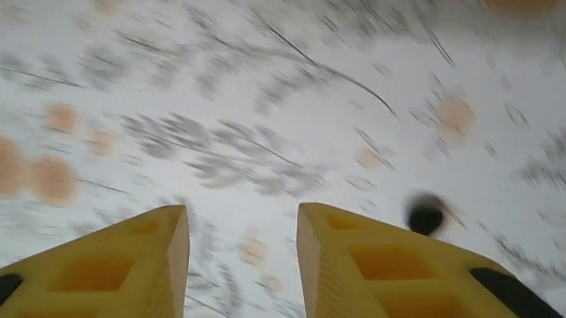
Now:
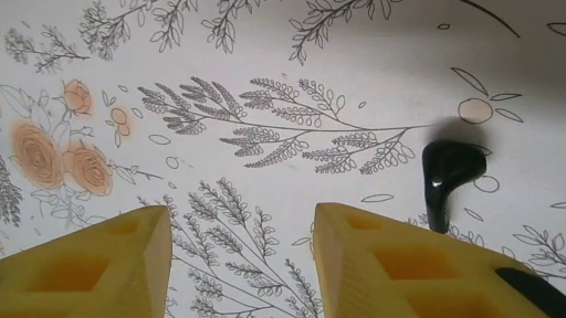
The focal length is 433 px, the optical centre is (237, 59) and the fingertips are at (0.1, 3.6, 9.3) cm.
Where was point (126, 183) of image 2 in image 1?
[87, 196]
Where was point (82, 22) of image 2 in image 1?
[85, 57]
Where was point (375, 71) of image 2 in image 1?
[311, 127]
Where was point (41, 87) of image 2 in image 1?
[22, 104]
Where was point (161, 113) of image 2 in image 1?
[139, 138]
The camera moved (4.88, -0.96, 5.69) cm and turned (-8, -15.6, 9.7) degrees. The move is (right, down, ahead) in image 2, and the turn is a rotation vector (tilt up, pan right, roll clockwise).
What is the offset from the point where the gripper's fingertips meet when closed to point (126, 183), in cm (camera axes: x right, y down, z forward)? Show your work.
In image 1: (87, 196)
Lens distortion: small
With the camera's turn undone = (87, 196) rotated by (8, 15.6, -9.7) degrees = (231, 139)
Parallax in x = 231 - 126 = 105 px
Pixels from centre = 231 - 237 = -6 px
Depth = (focal length * move right - pixels from centre * move ahead) / parallax = (433 * 4.88 - (-6) * 5.69) / 105 = (2113.04 - (-34.14)) / 105 = 2147.18 / 105 = 20.4 cm
Right of the camera = (x - centre x) * depth / focal length = (126 - 237) * 20.4 / 433 = -5.2 cm
Down from the camera = (y - centre y) * depth / focal length = (183 - 59) * 20.4 / 433 = 5.8 cm
From the fingertips = (right, down, depth) - fingertips = (-5.2, 5.8, 20.4) - (0.1, 3.6, 9.3) = (-5.3, 2.2, 11.1) cm
Is that point where the fingertips would close? no
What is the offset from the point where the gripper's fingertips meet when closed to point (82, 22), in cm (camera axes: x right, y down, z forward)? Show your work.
In image 1: (85, 57)
Lens distortion: small
With the camera's turn undone = (85, 57) rotated by (8, 15.6, -9.7) degrees = (204, 13)
Parallax in x = 204 - 82 = 122 px
Pixels from centre = 204 - 237 = -33 px
Depth = (focal length * move right - pixels from centre * move ahead) / parallax = (433 * 4.88 - (-33) * 5.69) / 122 = (2113.04 - (-187.77)) / 122 = 2300.81 / 122 = 18.9 cm
Right of the camera = (x - centre x) * depth / focal length = (82 - 237) * 18.9 / 433 = -6.8 cm
Down from the camera = (y - centre y) * depth / focal length = (22 - 59) * 18.9 / 433 = -1.6 cm
From the fingertips = (right, down, depth) - fingertips = (-6.8, -1.6, 18.9) - (0.1, 3.6, 9.3) = (-6.9, -5.2, 9.6) cm
Is that point where the fingertips would close? no
